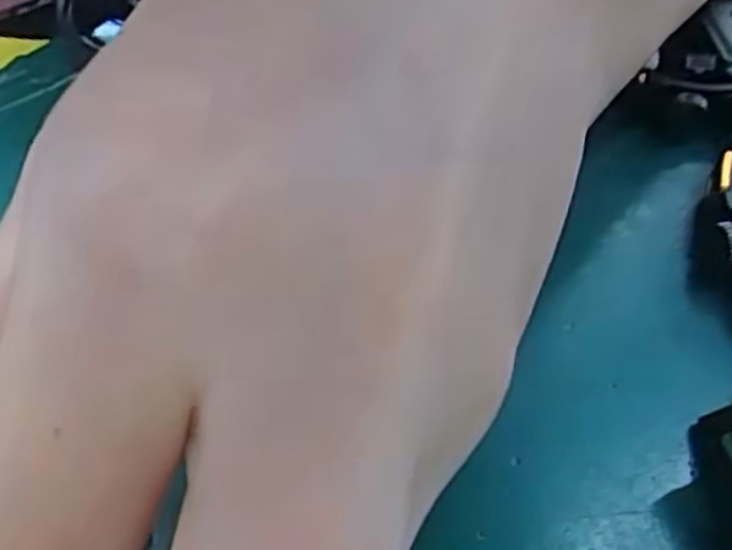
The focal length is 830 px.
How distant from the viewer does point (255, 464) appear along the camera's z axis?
6.8 cm

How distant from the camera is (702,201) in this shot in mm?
156

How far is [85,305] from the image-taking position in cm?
7.0

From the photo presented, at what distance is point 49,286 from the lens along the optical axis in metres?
0.07

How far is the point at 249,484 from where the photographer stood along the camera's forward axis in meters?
0.07

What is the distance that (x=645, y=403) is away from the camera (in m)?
0.15

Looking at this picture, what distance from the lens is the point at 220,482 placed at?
71 millimetres

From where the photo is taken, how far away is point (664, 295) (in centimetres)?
15.5

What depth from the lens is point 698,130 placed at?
16.5 cm
